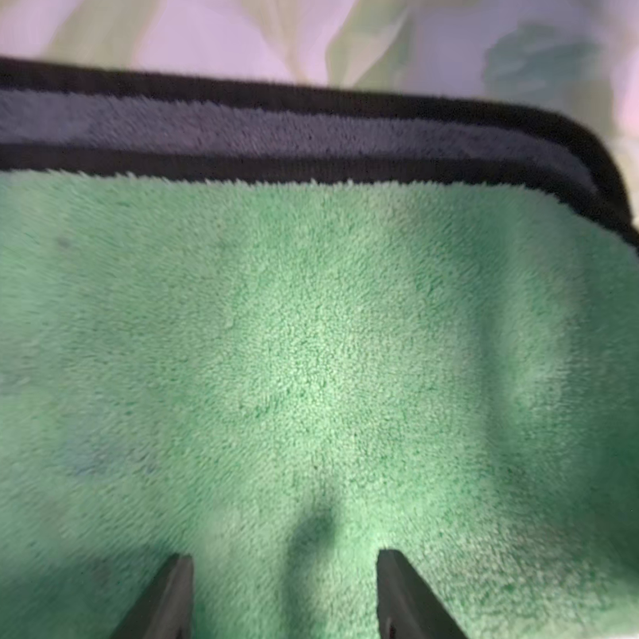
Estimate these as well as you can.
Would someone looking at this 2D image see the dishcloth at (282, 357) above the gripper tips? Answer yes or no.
yes
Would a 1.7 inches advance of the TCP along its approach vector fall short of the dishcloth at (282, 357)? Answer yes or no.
no
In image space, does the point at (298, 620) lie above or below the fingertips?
below
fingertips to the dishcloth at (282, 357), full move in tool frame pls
left: 0.1 inches, up: 1.3 inches, forward: 1.1 inches
